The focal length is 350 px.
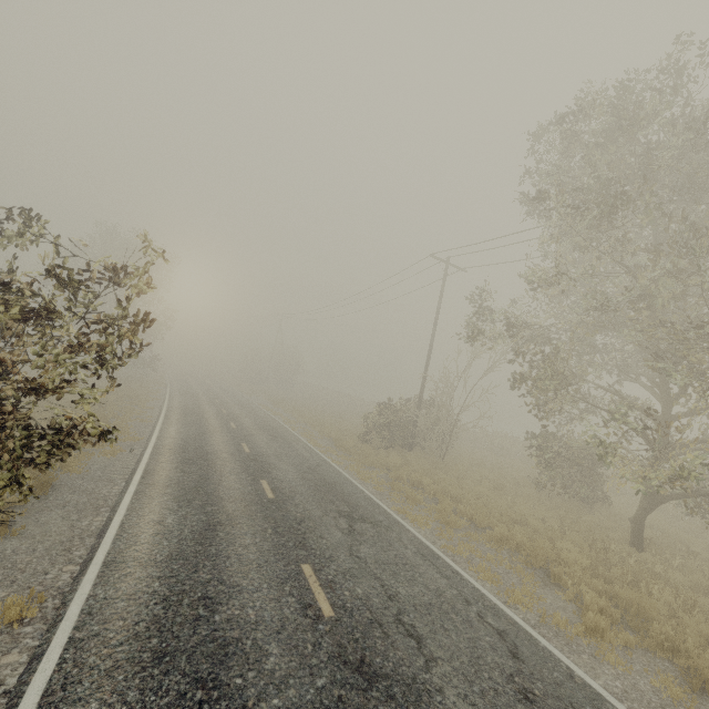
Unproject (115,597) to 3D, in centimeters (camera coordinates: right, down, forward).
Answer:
(-370, 377, 549)

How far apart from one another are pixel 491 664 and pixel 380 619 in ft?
5.67

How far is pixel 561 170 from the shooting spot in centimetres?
1027

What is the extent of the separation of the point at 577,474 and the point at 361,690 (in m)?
13.3

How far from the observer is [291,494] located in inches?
426

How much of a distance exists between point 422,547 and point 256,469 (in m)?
6.51

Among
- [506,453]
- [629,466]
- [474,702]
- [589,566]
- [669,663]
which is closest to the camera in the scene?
[474,702]

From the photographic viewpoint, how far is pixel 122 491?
31.5ft

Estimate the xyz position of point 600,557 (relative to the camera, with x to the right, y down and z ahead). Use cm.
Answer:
(696, 574, 1001)

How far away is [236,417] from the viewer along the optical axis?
75.2 ft

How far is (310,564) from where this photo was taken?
7.13m

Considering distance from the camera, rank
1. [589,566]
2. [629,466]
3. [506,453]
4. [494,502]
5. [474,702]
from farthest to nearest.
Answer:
[506,453] → [494,502] → [589,566] → [629,466] → [474,702]

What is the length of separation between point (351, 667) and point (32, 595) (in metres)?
4.99

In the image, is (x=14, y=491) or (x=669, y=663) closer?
(x=14, y=491)

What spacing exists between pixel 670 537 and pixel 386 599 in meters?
12.1

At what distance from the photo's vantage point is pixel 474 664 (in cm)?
525

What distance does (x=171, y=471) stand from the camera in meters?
11.3

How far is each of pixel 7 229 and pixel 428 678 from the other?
9.81 meters

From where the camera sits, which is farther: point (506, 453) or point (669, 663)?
point (506, 453)

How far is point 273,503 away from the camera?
989 centimetres

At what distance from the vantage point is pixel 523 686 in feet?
16.5

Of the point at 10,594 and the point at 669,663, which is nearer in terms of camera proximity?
the point at 10,594
